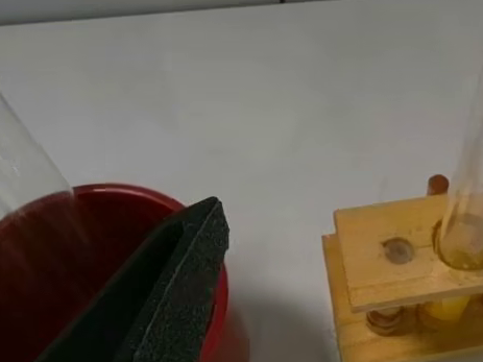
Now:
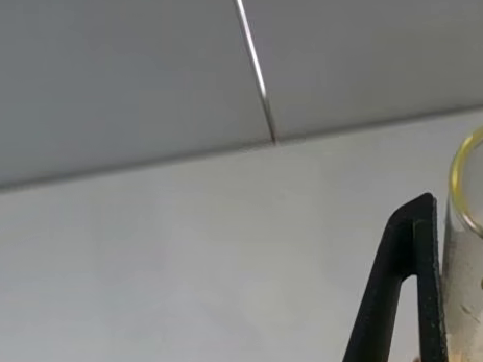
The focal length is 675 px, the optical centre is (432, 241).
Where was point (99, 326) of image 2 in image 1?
[100, 159]
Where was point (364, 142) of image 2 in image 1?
[373, 7]
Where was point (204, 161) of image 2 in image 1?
[211, 12]
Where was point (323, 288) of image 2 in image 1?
[329, 139]
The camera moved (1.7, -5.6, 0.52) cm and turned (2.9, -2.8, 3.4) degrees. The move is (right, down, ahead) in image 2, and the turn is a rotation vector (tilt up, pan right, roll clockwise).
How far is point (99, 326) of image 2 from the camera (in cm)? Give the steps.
In image 1: (100, 159)
Lens distortion: small
With the camera's turn undone = (100, 159) rotated by (-2.9, 2.8, -3.4) degrees = (138, 213)
Parallax in y = 213 - 326 = -113 px
Pixels from centre = 213 - 241 = -28 px
Depth = (focal length * move down - pixels from centre * move ahead) / parallax = (675 * (-5.6) - (-28) * 0.52) / (-113) = (-3780 - (-14.56)) / (-113) = -3765.44 / (-113) = 33.3 cm
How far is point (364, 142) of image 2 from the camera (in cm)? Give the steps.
In image 1: (373, 7)
Lens distortion: small
With the camera's turn undone = (373, 7) rotated by (-2.9, 2.8, -3.4) degrees = (394, 48)
Parallax in y = 48 - 142 = -94 px
Pixels from centre = 48 - 241 = -193 px
Depth = (focal length * move down - pixels from centre * move ahead) / parallax = (675 * (-5.6) - (-193) * 0.52) / (-94) = (-3780 - (-100.36)) / (-94) = -3679.64 / (-94) = 39.1 cm
